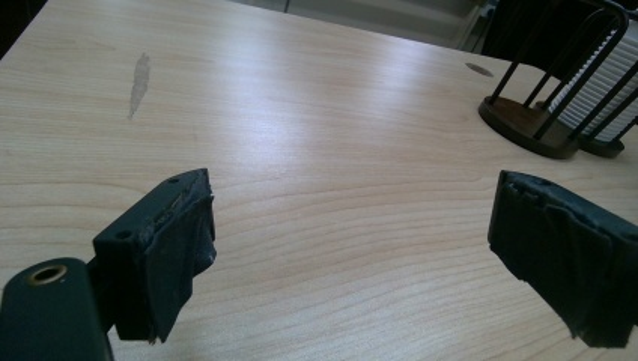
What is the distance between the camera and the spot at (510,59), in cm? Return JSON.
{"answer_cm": 143}

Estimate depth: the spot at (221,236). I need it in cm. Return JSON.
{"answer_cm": 15}

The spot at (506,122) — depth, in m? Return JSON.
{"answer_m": 0.33}

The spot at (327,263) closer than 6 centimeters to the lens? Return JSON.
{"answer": false}

